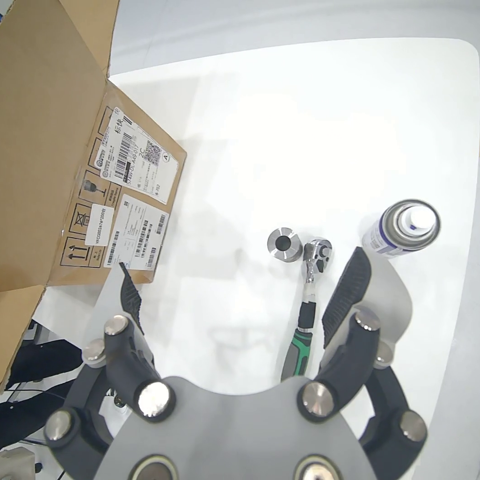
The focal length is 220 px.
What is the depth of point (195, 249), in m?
0.352
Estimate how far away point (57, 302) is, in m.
0.442
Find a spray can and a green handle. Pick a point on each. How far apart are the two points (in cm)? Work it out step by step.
Spray can: pixel (409, 225), depth: about 16.8 cm
Green handle: pixel (298, 352), depth: about 25.7 cm
Difference in the image plane: about 15.9 cm
Depth difference = 25.7 - 16.8 = 8.9 cm
Straight-line distance = sqrt(difference in the image plane^2 + depth difference^2) = sqrt(15.9^2 + 8.9^2) = 18.2 cm
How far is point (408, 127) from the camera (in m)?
0.269
